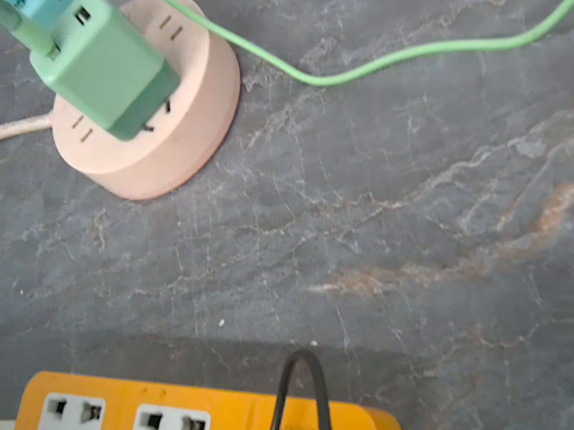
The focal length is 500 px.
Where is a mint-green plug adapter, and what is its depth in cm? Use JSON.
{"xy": [102, 67], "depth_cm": 20.7}
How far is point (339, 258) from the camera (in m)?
0.209
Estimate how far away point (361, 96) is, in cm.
22.9
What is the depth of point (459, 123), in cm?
20.6
